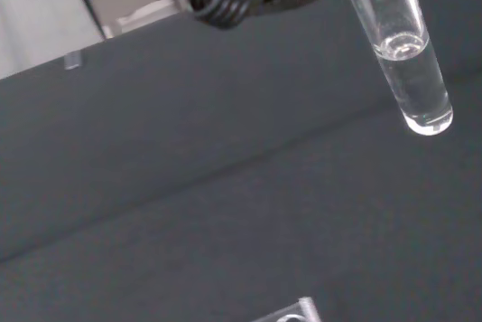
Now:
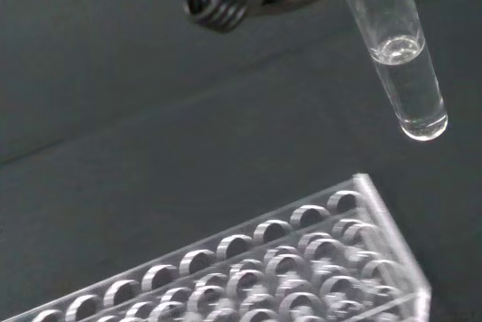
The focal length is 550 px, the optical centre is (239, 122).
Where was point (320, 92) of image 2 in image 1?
[280, 203]
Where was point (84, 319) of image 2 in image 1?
out of view
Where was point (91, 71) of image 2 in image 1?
[68, 173]
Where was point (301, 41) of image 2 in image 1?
[264, 150]
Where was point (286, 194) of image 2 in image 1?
[242, 308]
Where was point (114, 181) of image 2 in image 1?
[81, 289]
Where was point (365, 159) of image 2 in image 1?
[317, 273]
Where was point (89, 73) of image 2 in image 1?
[66, 176]
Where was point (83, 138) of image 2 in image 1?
[55, 243]
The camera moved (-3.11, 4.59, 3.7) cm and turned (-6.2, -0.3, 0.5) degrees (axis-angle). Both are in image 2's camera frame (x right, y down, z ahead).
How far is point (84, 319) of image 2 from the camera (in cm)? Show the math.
Same point in image 1: out of view, so can't triangulate
Estimated depth: about 39.6 cm
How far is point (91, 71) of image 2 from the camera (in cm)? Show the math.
Same point in image 1: (68, 173)
Lens distortion: small
Corrected for the turn = (68, 173) rotated by (6.2, 0.3, -0.5) degrees = (72, 115)
Disparity in y = 115 - 71 = 44 px
Pixels from centre = 115 - 122 = -7 px
Depth = (focal length * move down - pixels from centre * move ahead) / disparity = (550 * 4.59 - (-7) * 3.7) / 44 = (2524.5 - (-25.9)) / 44 = 2550.4 / 44 = 58.0 cm
